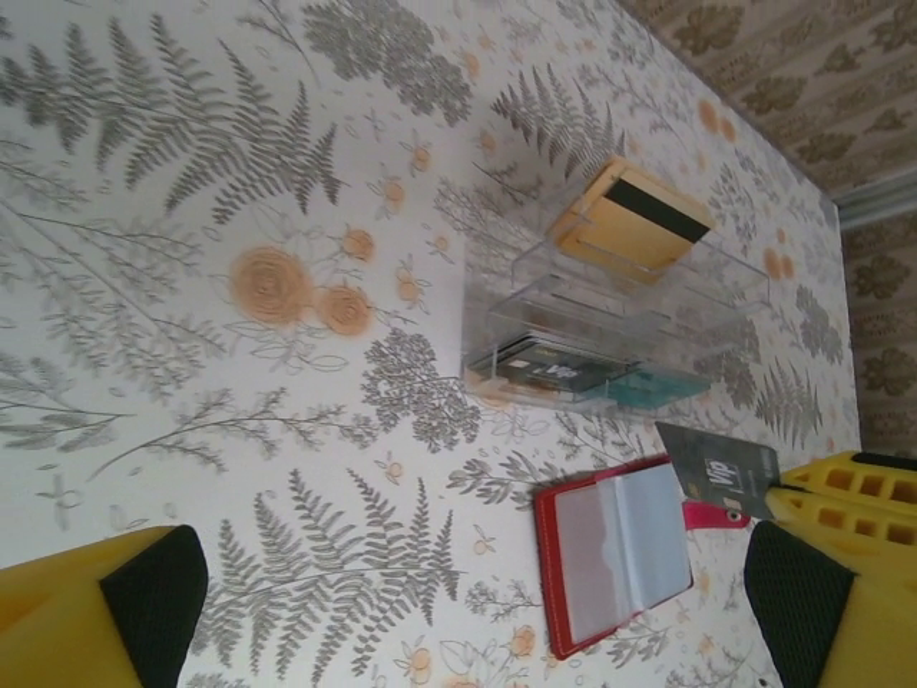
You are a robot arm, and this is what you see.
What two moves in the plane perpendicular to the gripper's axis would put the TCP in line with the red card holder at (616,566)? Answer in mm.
right: 103 mm and down: 232 mm
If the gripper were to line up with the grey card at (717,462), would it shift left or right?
right
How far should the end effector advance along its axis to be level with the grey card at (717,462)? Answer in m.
~0.152 m
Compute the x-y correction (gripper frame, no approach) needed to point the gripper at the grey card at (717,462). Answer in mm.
right: 123 mm and down: 99 mm
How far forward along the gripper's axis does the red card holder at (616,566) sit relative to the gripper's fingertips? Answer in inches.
~8.2 in
